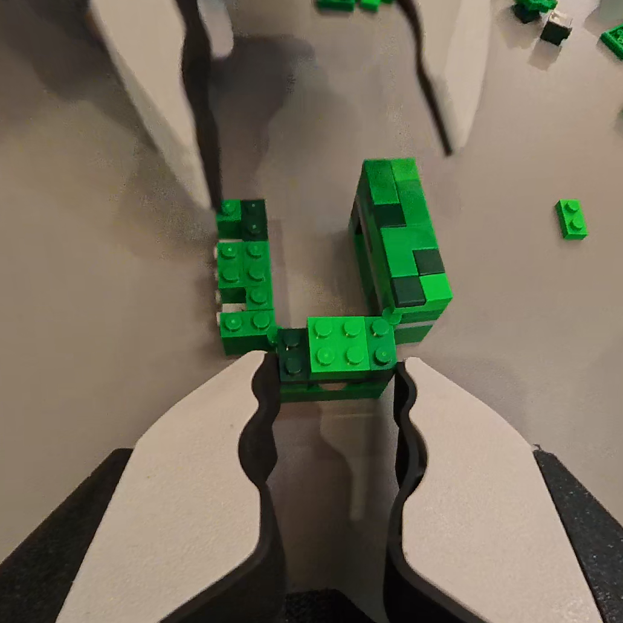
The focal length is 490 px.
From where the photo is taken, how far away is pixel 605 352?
0.167 metres

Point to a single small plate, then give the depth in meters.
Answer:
(572, 220), 0.187 meters

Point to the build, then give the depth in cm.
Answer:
[409,245], 14.3 cm

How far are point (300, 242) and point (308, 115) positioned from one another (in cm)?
5.9

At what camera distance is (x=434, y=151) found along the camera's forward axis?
0.673ft

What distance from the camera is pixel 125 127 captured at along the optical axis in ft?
0.653

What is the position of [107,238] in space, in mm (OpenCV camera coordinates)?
(-68, -22, 175)

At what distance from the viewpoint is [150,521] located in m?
0.074

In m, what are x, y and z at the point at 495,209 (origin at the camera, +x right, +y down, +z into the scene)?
(0.072, -0.037, 0.193)

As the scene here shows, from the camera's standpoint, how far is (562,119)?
219mm

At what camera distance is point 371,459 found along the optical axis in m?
0.144

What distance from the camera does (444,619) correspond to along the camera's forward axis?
0.059m

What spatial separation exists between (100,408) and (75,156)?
96 millimetres

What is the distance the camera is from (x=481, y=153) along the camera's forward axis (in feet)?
0.679
